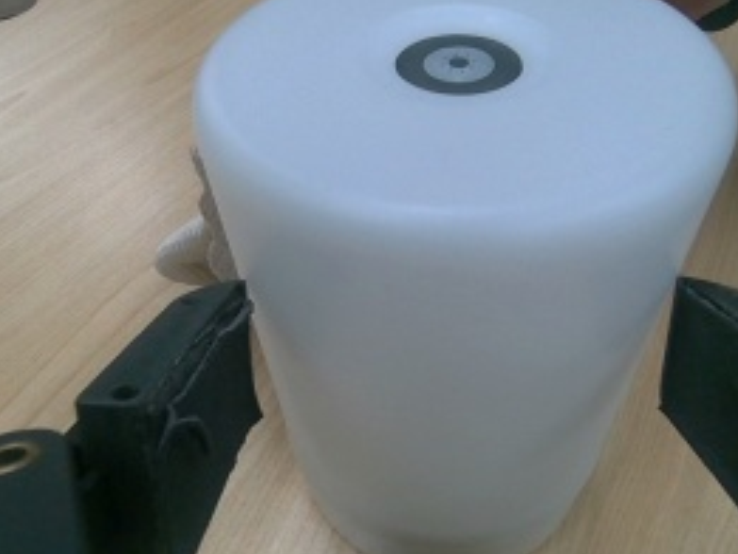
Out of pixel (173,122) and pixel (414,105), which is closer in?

pixel (414,105)

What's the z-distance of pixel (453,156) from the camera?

0.066 m

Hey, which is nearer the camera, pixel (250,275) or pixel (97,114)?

pixel (250,275)

